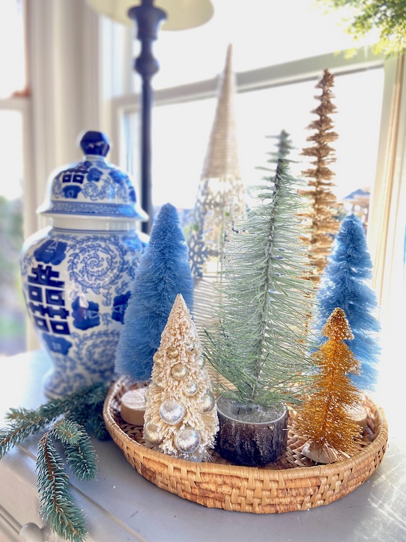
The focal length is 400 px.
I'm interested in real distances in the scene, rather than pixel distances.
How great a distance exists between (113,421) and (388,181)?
52cm

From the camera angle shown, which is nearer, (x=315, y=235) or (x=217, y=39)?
(x=315, y=235)

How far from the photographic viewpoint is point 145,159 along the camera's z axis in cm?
89

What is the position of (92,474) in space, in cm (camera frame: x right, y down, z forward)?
(-12, 22, 43)

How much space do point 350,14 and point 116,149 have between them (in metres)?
0.77

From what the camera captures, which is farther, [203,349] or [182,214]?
[182,214]

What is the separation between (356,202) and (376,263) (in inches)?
4.4

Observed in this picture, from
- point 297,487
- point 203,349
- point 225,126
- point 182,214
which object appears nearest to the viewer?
point 297,487

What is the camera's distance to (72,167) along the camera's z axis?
0.65 meters

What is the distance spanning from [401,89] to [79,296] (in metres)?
0.56

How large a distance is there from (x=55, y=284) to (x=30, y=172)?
0.91 meters

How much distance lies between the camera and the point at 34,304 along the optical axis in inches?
24.4

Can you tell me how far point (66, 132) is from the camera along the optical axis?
1.28m

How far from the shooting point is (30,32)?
1250mm

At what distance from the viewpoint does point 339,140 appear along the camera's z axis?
704 millimetres

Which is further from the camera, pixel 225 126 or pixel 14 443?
pixel 225 126

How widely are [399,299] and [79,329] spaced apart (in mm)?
491

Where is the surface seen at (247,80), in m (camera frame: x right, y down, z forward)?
(0.10, -0.42, 0.89)

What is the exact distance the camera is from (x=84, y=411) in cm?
56

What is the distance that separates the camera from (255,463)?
44 cm

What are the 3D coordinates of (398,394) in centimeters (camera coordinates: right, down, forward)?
(30, 19, 63)

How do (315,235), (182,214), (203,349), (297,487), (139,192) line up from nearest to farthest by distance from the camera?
(297,487), (203,349), (315,235), (182,214), (139,192)

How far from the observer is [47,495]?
0.39 meters
